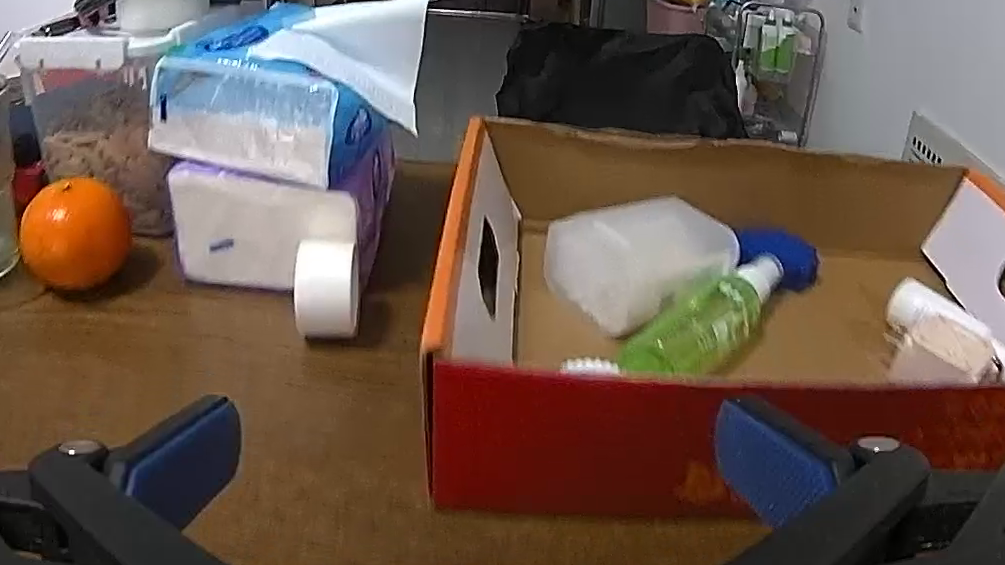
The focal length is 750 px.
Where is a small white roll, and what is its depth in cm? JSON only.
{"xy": [325, 266], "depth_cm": 33.2}
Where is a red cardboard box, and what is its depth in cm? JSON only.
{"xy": [520, 437], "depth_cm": 23.6}
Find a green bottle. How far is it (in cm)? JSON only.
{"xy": [709, 325], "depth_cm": 32.6}
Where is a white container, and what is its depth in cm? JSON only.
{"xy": [620, 261], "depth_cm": 35.5}
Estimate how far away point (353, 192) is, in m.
0.363
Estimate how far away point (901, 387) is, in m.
0.218
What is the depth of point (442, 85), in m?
3.274
